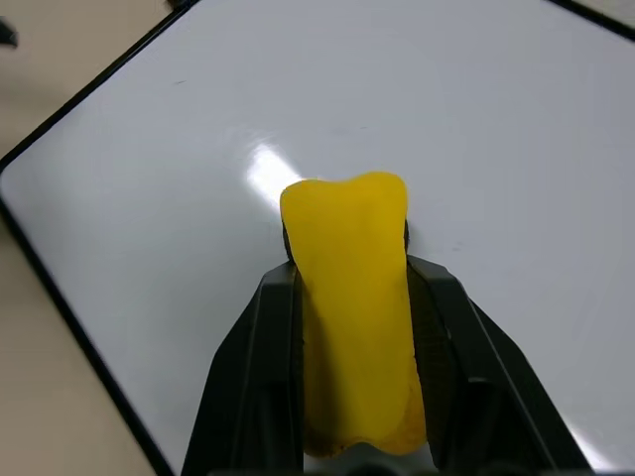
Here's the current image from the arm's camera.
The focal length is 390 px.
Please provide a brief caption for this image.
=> Gripper holding a yellow object
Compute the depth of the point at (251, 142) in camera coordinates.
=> 0.140m.
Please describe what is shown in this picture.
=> A black gripper holds a yellow object with a wavy end above a glossy white surface with a dark border, which rests on a beige surface.
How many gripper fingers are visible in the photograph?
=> Two gripper fingers are visible.
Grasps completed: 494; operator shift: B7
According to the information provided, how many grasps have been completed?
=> A total of 494 grasps have been completed.
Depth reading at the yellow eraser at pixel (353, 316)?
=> The depth is 0.087m.
